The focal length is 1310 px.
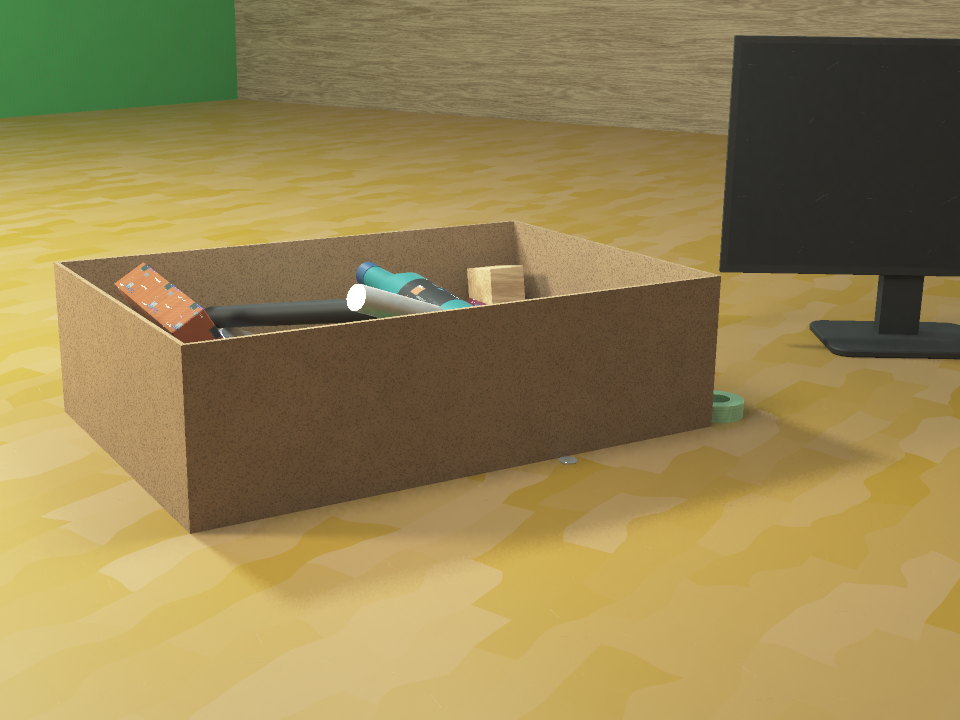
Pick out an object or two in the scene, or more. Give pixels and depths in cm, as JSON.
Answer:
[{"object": "hammer", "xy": [320, 310], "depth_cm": 135.4}]

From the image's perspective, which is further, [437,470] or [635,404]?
[635,404]

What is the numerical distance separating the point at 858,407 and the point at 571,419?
393 millimetres

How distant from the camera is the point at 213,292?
152.5 centimetres

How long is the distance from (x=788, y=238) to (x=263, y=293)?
0.72 metres

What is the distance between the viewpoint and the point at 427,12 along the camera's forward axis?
16.786 ft

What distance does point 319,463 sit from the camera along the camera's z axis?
3.922 feet

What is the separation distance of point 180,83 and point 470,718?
4956 millimetres

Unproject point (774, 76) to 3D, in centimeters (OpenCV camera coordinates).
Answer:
(38.7, -37.2, 172.2)

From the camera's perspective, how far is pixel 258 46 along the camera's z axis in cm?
562.1

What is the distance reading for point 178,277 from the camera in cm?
149.8

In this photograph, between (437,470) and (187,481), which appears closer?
(187,481)

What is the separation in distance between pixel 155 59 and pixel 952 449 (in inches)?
178.13

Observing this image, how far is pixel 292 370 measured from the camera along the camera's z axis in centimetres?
115.8

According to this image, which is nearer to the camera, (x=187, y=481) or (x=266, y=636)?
(x=266, y=636)

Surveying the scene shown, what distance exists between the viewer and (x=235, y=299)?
1.54 m

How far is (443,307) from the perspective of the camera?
1377mm

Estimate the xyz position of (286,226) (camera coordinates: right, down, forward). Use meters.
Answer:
(-0.390, -0.269, 2.647)
